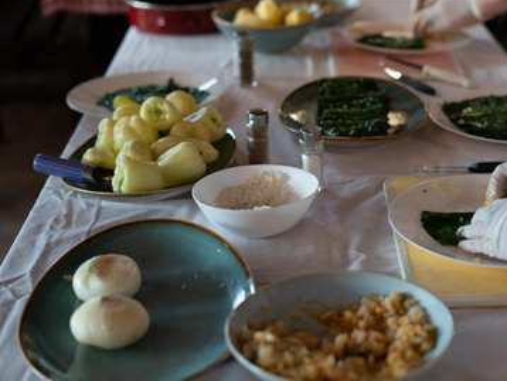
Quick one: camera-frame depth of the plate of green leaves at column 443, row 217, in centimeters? 133 cm
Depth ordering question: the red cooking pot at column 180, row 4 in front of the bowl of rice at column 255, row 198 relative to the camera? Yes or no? no
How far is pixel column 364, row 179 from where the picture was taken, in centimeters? 145 cm
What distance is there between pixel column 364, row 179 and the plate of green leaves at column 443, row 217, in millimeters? 170 mm
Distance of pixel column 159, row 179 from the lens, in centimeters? 135 cm
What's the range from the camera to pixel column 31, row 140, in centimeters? 296 cm
